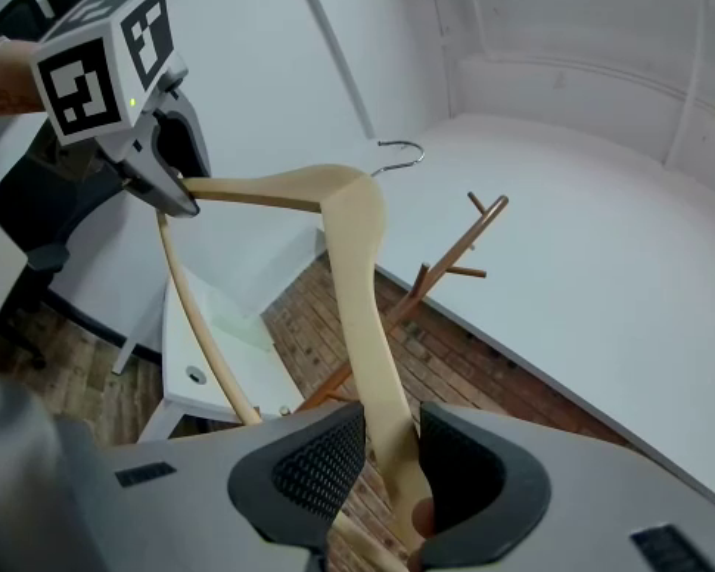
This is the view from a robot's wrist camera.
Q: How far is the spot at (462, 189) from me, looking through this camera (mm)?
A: 995 mm.
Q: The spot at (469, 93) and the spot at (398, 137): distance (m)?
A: 0.813 m.
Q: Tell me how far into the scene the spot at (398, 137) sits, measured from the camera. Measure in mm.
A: 1391 mm.
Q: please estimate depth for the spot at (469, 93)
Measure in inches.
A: 53.0 in.
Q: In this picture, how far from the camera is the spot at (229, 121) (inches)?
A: 35.0 in.
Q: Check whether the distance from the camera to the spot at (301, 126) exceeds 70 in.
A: No.
